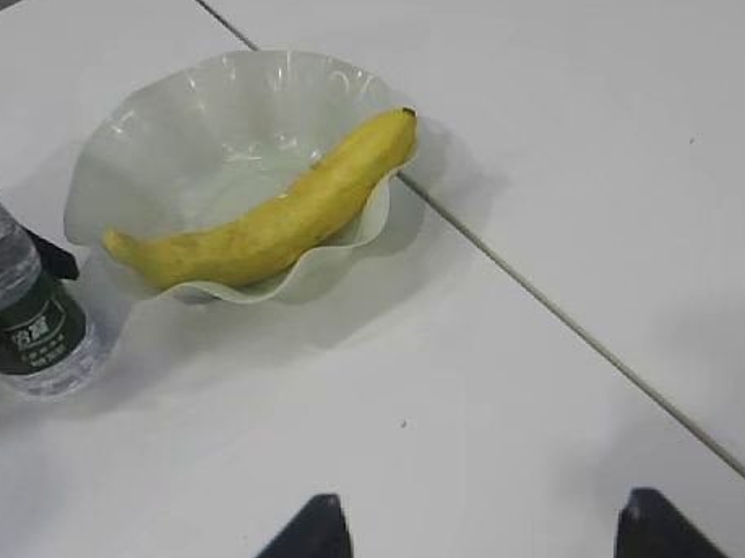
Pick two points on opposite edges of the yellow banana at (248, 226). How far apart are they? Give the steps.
Actual span ≈ 16.8 cm
Edges: (141, 272), (402, 161)
Apparent span = √((402 - 141)² + (272 - 161)²) = 284 px
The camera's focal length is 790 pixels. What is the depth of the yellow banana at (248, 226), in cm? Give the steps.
Depth = focal length · actual span / apparent span = 790 · 16.8 / 284 = 46.7 cm
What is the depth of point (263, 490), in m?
0.44
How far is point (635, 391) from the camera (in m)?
0.45
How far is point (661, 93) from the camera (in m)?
0.59
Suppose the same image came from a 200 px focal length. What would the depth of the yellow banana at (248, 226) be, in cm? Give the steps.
Depth = focal length · actual span / apparent span = 200 · 16.8 / 284 = 11.8 cm
